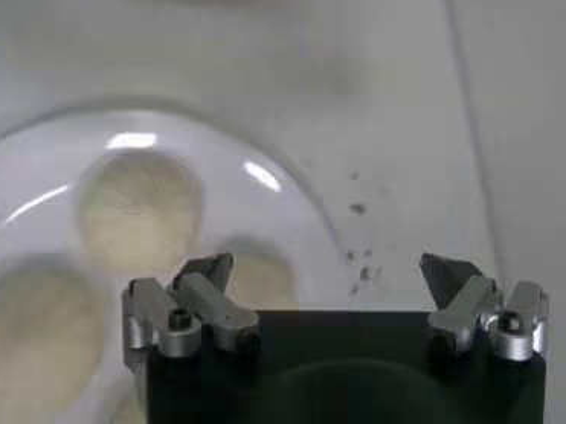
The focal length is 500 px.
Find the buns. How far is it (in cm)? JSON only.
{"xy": [135, 206], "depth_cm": 34.8}
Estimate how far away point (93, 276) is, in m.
0.330
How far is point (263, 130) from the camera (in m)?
0.386
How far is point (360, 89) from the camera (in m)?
0.431
